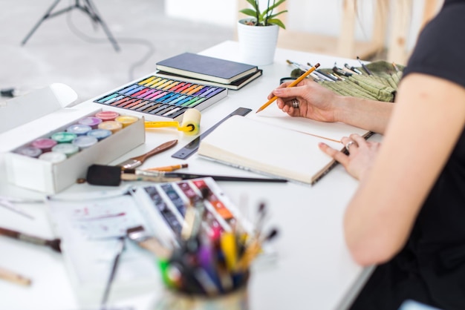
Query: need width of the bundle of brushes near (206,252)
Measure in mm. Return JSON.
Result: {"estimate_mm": 158}
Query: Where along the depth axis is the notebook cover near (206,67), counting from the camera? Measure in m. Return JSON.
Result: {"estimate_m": 1.65}
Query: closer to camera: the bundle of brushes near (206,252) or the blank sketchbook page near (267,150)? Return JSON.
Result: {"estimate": "bundle of brushes"}
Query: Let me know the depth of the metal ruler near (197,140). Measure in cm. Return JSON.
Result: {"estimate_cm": 139}
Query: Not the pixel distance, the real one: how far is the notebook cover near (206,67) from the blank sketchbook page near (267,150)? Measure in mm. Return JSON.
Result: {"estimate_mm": 396}
